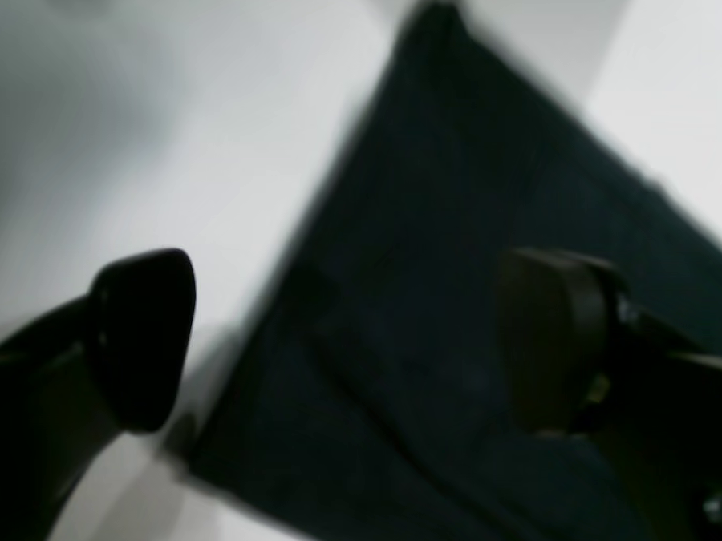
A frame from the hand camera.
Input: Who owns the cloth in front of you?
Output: I can't tell who owns it from a photo.
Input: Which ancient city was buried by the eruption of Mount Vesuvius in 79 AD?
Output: Pompeii was buried by that eruption, along with nearby towns such as Herculaneum.
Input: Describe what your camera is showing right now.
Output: A dark piece of fabric lies on a pale surface, with black gripper fingers at the left and right of a somewhat blurry view.
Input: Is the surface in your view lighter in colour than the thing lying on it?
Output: Yes, the surface is much lighter.
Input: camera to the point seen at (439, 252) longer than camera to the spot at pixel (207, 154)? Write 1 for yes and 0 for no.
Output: 1
